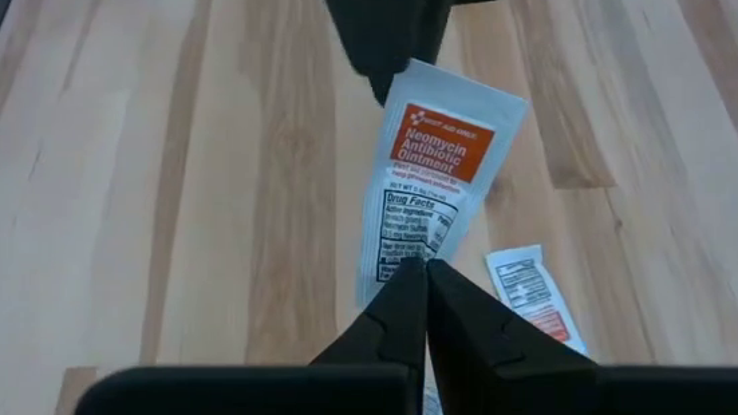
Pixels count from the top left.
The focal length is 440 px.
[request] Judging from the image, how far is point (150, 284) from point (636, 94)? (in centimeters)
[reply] 32.6
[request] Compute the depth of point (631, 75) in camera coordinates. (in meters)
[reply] 0.294
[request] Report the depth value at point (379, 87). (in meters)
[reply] 0.103
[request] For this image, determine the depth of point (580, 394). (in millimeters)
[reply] 37
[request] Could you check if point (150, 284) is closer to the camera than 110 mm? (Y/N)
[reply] N
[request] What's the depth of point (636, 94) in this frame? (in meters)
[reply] 0.287
